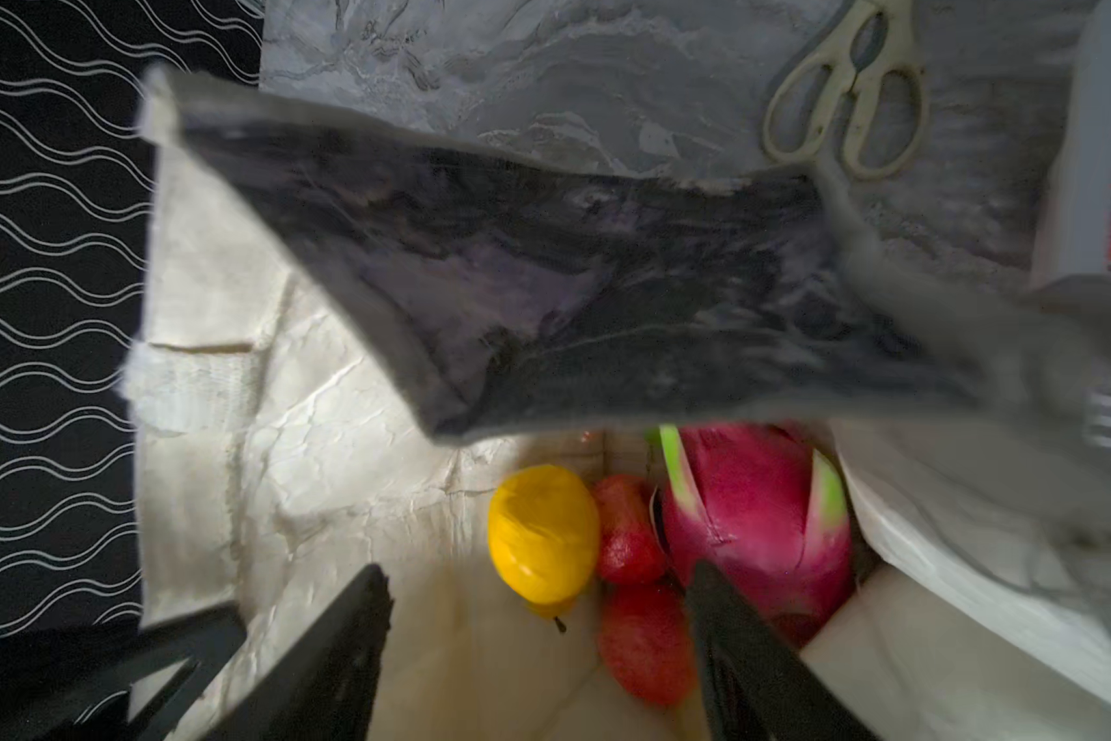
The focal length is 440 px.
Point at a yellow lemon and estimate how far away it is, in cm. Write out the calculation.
Position in the image: (545, 517)
Edges: (488, 541), (599, 541)
Size in pixels = 599 - 488 = 111 px
Real size ≈ 6.1 cm
Depth = focal length · real size / size in pixels = 440 · 6.1 / 111 = 24.2 cm
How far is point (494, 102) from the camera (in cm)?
37.6
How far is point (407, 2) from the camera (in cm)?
42.4
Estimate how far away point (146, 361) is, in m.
0.113
